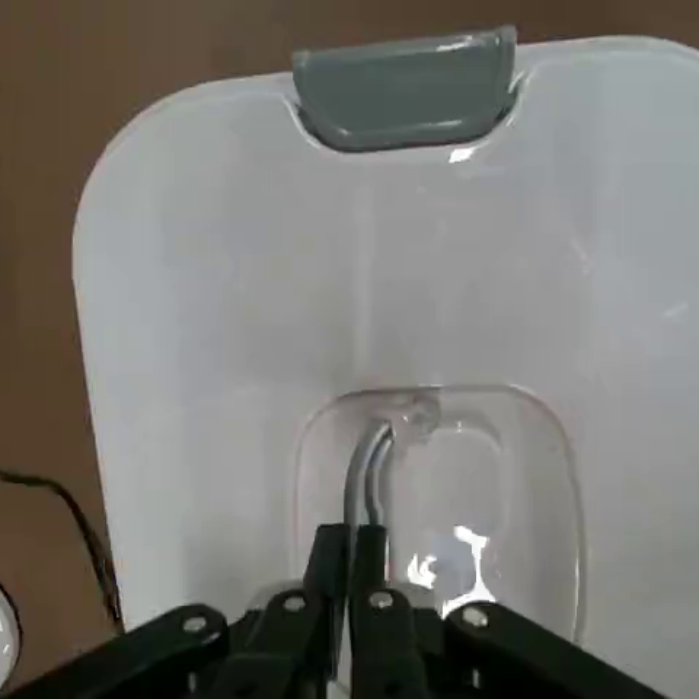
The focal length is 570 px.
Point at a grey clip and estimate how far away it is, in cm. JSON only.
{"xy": [421, 91], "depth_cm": 15.2}
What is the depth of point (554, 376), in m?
0.179
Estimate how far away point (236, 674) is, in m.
0.081
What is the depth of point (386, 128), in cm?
15.6
